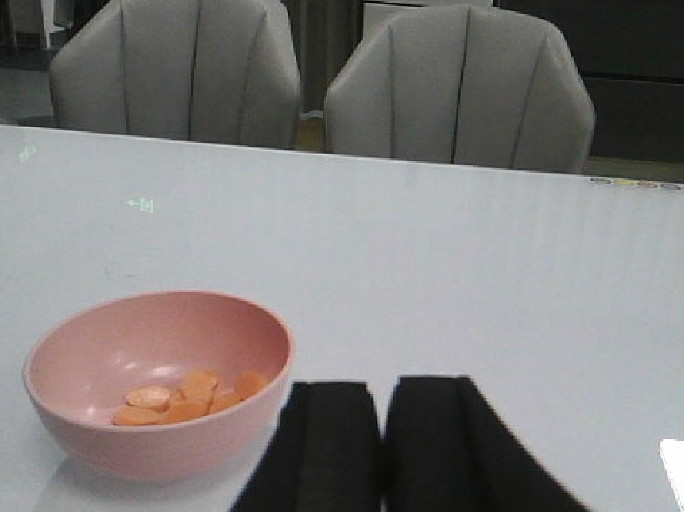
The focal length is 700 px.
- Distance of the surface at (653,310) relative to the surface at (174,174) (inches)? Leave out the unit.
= 21.4
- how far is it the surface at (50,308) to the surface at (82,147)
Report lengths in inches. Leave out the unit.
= 17.4
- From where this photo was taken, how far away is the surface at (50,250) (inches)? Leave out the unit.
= 24.8
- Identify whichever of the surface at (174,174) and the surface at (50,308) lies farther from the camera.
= surface at (174,174)
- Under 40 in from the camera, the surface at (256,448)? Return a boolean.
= true
